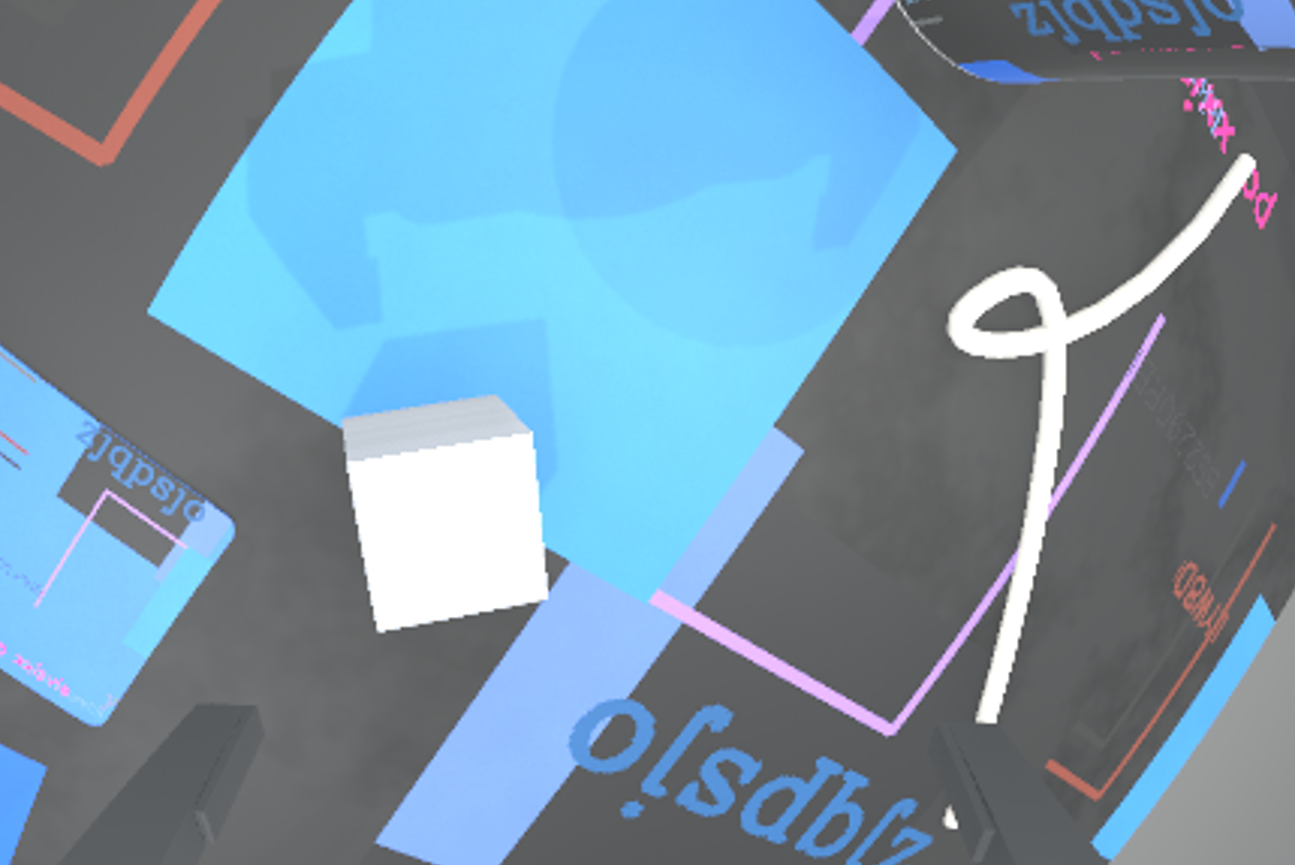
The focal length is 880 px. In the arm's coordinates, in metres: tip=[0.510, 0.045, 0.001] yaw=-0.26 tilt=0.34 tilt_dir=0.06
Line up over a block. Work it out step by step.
Block: pixel (447, 510)
Where the gripper would land: (492, 547)
Gap right in the image: about -0.006 m
Gap up in the image: about 0.007 m
Image right, in the arm's axes = (cos(yaw), sin(yaw)) = (cos(-0.26), sin(-0.26)) = (0.966, -0.257)
Image up, in the arm's axes = (-sin(yaw), cos(yaw)) = (0.257, 0.966)
Move = gap right * image right + gap up * image up = -0.006 * (0.966, -0.257) + 0.007 * (0.257, 0.966) = (-0.004, 0.008) m
Goal = tip + move = (0.510, 0.045) + (-0.004, 0.008) = (0.506, 0.053) m
Length of the move = sqrt((-0.004)^2 + 0.008^2) = 0.009 m
Lined up already (within 0.02 m)? 0.009 < 0.02, so yes
